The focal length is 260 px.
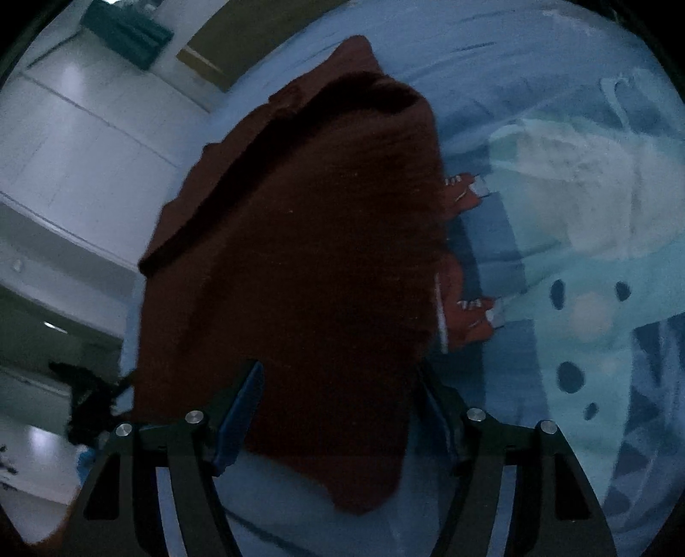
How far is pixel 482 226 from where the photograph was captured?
0.101 metres

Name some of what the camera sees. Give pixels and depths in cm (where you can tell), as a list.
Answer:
- blue bed [492,72]
- patterned quilt [600,300]
- dark red cloth [299,266]: 15.1 cm

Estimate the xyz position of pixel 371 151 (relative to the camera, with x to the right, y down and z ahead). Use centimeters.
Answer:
(2.0, -8.1, 13.8)

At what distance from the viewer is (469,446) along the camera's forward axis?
61 mm

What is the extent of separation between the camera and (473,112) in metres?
0.119

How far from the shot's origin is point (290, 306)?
14.7 centimetres

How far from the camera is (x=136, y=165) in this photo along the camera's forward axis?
38.76 inches

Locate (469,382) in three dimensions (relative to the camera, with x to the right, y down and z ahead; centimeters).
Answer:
(5.1, 3.5, 8.8)

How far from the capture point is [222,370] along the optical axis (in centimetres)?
16.7

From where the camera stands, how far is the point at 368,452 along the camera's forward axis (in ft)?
0.329

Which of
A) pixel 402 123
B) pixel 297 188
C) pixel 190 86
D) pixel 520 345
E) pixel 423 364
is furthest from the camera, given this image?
pixel 190 86

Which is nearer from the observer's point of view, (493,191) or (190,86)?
(493,191)

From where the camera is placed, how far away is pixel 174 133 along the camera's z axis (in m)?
1.231

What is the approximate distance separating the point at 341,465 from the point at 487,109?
215 mm

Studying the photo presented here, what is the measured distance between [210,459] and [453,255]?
0.385ft

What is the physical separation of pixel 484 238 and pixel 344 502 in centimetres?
13.8

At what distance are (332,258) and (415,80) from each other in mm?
179

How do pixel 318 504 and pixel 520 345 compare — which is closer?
pixel 520 345
